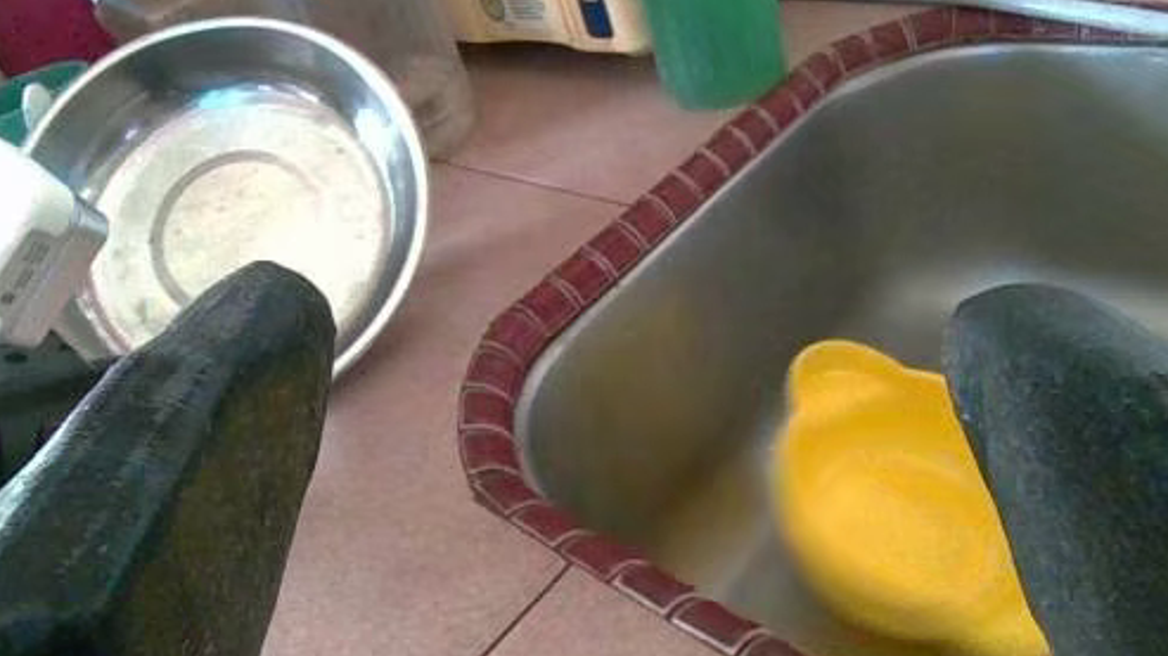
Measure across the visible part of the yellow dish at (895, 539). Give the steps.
Actual size ≈ 12.8 cm
Opposite edges: (818, 345), (940, 650)
Size in the image = √((940 − 818)² + (650 − 345)²) = 328 px
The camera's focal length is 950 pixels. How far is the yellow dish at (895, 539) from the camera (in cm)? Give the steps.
Depth = focal length × actual size ÷ size in the image = 950 × 12.8 ÷ 328 = 37.1 cm
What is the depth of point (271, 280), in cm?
9.3
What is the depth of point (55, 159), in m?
0.36
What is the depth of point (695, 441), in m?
0.41
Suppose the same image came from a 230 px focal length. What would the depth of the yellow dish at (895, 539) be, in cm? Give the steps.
Depth = focal length × actual size ÷ size in the image = 230 × 12.8 ÷ 328 = 9.0 cm
